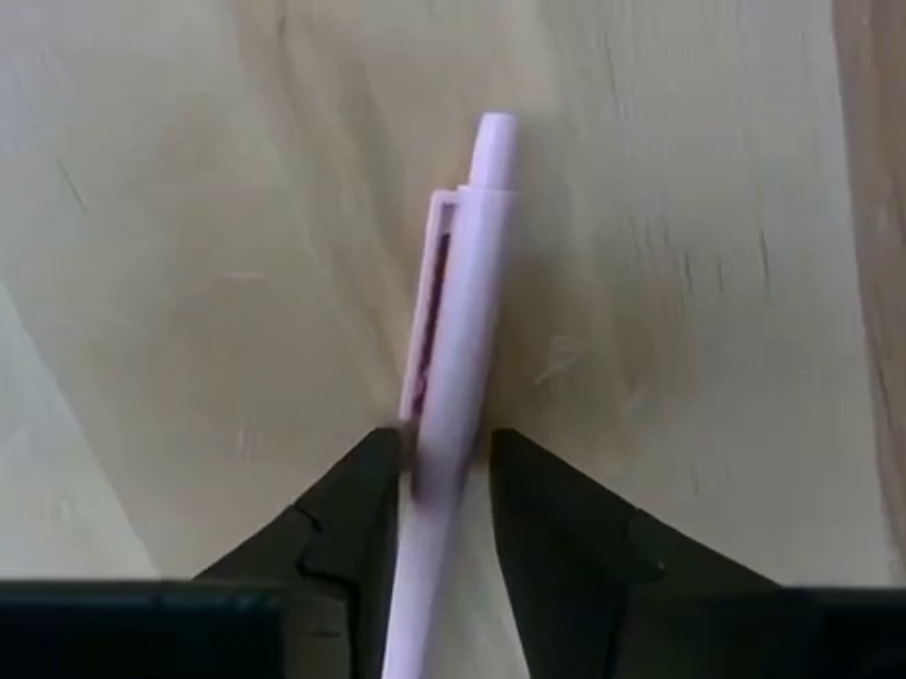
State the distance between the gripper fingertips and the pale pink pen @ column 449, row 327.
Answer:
0.026 m
